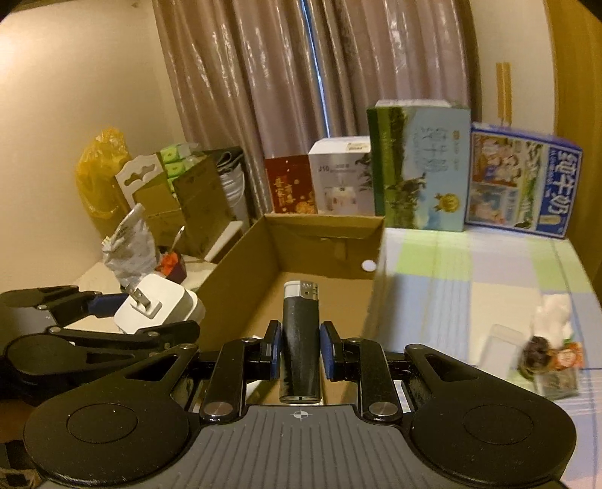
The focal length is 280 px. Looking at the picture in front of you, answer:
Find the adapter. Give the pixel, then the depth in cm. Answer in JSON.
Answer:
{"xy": [155, 306], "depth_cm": 18.0}

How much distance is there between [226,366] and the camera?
7.8cm

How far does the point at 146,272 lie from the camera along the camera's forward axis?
1.059 metres

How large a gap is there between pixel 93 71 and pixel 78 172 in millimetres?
641

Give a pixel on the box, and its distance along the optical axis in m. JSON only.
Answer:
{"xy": [240, 263], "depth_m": 0.433}

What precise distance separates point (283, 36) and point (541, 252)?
58.68 inches

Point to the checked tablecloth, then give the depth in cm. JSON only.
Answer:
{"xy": [470, 271], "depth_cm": 45.8}

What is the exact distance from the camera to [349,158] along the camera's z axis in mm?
546

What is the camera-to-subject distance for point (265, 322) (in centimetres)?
45.8

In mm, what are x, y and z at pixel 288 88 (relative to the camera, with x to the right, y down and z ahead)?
(-70, -949, 1357)

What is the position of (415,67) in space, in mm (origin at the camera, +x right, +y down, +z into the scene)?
(562, -938, 1047)

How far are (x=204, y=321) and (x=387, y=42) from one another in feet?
4.653

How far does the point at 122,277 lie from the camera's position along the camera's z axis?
1.008 m

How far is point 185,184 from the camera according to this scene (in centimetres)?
114.4

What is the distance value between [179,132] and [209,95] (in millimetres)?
374

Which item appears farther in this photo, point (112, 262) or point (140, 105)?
point (140, 105)

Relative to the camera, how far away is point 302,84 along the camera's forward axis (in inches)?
51.20

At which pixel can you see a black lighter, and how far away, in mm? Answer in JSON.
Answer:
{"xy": [301, 338], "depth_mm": 129}

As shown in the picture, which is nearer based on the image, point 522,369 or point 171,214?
point 522,369

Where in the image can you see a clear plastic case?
(501, 344)

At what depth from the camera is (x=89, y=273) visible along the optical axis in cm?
130.3

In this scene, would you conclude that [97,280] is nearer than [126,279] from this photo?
No
